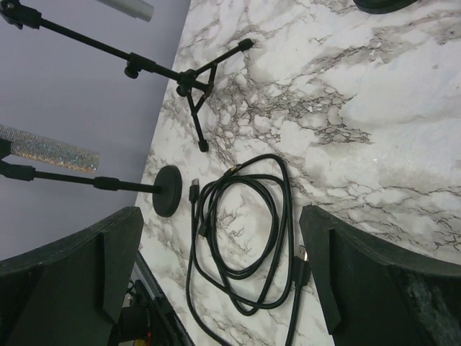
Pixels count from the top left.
The gap from the gripper tips to the microphone at <29, 145> is around 0.415 metres.
Given the tripod at <18, 14> and the round-based stand at <166, 201>, the closer one to the gripper is the tripod.
